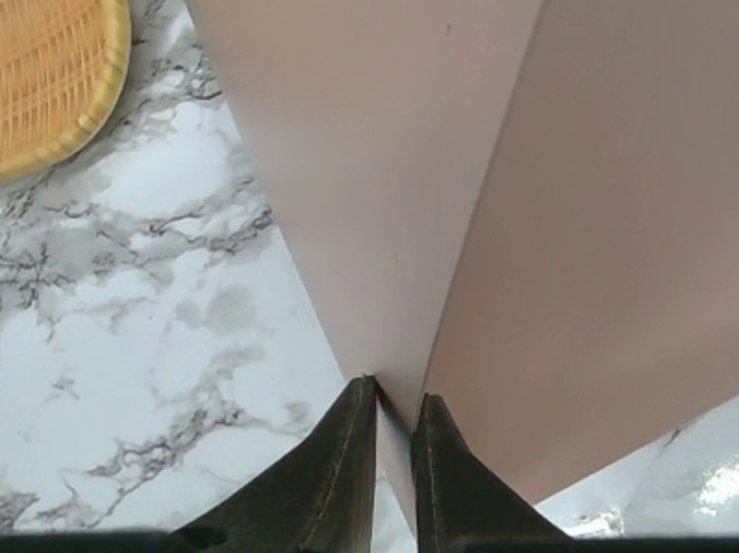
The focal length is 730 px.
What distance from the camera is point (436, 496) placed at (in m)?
0.088

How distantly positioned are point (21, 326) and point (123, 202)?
96 millimetres

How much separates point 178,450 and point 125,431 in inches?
1.34

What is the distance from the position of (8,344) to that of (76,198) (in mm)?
94

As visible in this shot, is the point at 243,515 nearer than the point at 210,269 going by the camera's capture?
Yes

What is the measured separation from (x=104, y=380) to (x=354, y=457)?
316mm

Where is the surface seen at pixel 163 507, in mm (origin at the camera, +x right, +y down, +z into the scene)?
(-106, 120, 377)

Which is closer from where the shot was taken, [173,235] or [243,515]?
[243,515]

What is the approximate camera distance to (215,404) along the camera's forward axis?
36.4cm

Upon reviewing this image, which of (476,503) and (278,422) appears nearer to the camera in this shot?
(476,503)

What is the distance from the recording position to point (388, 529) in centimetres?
32.9

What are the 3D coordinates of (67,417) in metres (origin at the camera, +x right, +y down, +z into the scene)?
(-0.162, 0.076, 0.401)

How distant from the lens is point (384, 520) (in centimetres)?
33.0

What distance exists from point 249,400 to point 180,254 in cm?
8.1

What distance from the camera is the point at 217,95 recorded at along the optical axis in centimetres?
36.2

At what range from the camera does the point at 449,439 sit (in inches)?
4.34

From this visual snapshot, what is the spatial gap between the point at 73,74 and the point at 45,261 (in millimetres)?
100

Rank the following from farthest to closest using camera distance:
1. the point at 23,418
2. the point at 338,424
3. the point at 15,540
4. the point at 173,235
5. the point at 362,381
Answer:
the point at 23,418, the point at 173,235, the point at 362,381, the point at 338,424, the point at 15,540

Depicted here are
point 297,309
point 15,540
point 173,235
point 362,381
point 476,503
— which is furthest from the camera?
point 173,235

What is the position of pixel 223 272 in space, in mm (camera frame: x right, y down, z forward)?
(-71, -1, 362)

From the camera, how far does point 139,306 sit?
381 mm

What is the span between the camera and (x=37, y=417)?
1.344 feet

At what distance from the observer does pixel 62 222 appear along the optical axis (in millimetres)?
400
